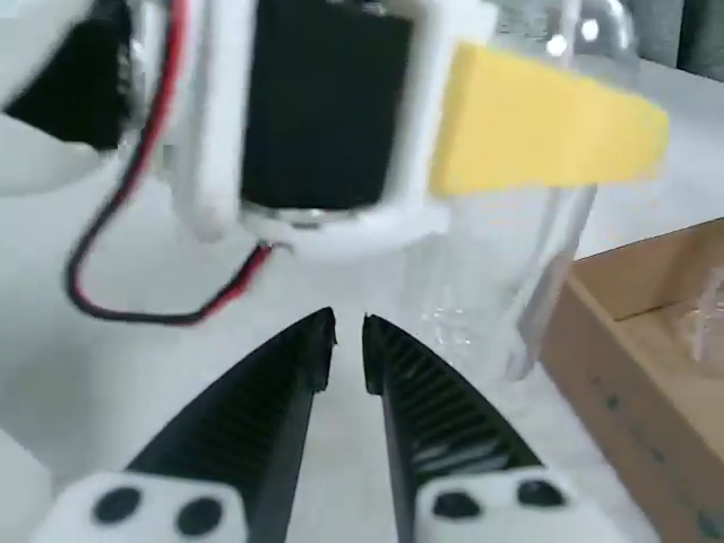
range the surface at (697, 421) to the surface at (410, 155)	13.8 cm
depth reading for the surface at (706, 27)	39.6 cm
the surface at (186, 468) observed depth	8.4 cm
viewer distance to the surface at (508, 384)	23.7 cm
